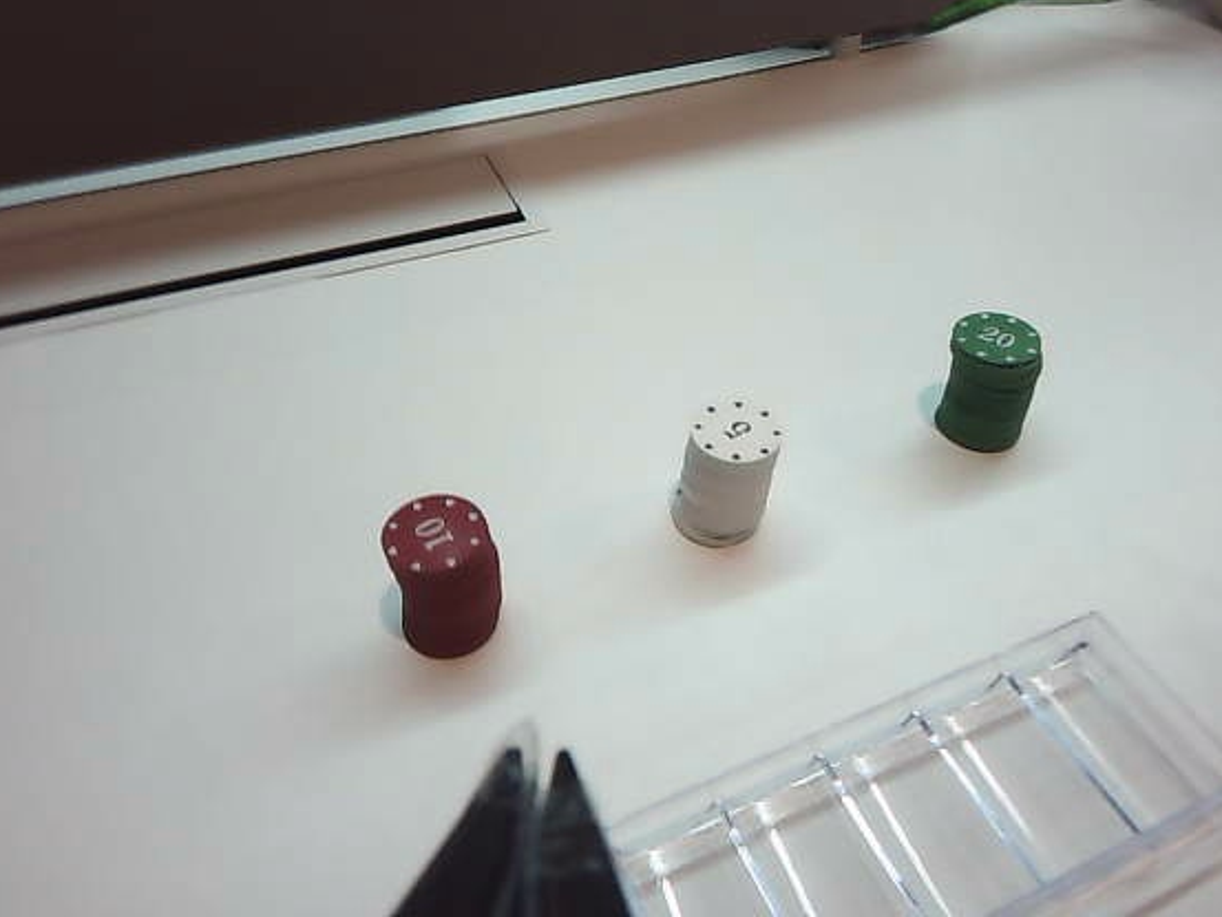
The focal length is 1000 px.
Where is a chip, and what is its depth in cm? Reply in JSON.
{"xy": [997, 336], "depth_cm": 45.6}
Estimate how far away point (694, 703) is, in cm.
37.5
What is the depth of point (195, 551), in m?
0.43
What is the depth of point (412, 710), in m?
0.37
